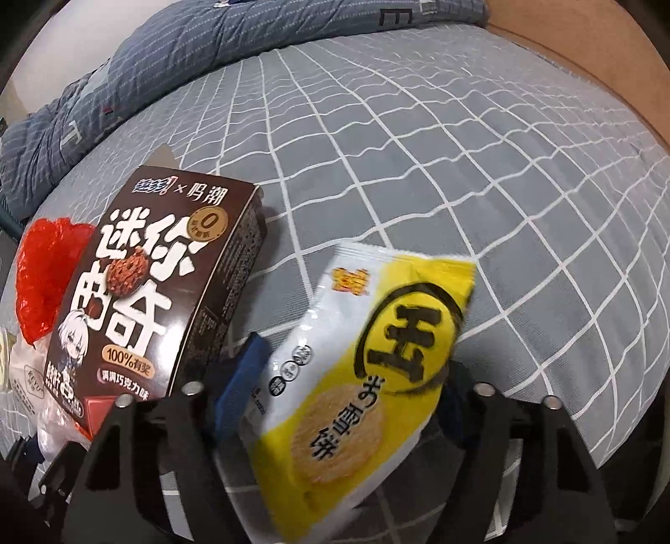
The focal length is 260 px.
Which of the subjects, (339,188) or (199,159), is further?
(199,159)

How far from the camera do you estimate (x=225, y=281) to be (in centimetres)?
11.2

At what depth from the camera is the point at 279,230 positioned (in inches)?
6.07

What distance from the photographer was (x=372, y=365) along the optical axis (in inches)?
3.30

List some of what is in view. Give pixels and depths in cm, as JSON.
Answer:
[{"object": "cookie box", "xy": [143, 301], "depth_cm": 8.5}]

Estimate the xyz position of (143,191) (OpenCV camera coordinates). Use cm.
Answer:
(-11.7, -4.8, 11.4)

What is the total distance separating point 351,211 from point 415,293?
0.079m

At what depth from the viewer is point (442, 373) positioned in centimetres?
7.9

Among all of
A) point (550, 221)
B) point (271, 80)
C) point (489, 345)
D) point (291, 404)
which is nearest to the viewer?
point (291, 404)

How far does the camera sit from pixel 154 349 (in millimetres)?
78

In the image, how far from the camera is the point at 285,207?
16.3cm

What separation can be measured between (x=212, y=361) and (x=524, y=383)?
15.0 centimetres

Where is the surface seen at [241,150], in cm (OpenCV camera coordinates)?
(-9.1, -11.2, 20.5)

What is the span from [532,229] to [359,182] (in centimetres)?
11.9

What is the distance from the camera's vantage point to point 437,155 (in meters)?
0.170

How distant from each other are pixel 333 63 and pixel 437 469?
503mm

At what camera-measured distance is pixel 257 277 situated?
140 mm
